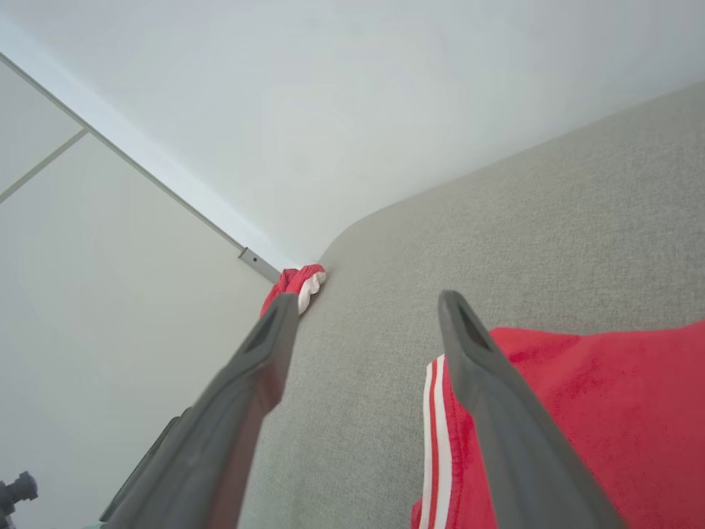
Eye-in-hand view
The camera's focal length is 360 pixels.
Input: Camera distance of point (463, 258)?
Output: roughly 31.7 centimetres
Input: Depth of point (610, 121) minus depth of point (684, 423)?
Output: roughly 20.1 centimetres
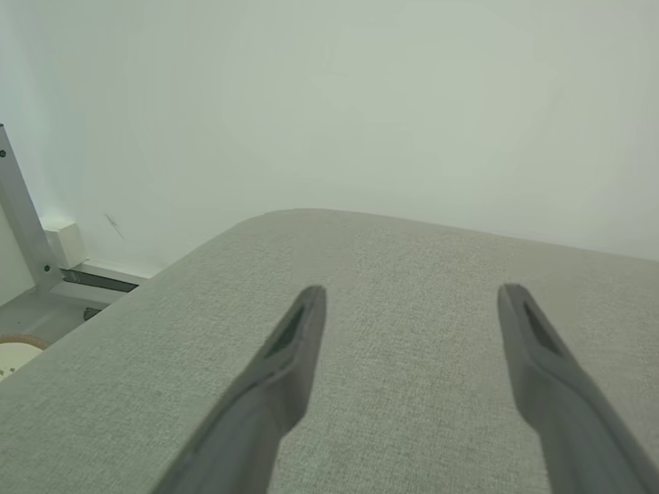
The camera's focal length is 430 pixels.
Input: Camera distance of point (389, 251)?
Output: roughly 42.1 centimetres
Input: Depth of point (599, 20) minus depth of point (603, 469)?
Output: roughly 42.6 centimetres
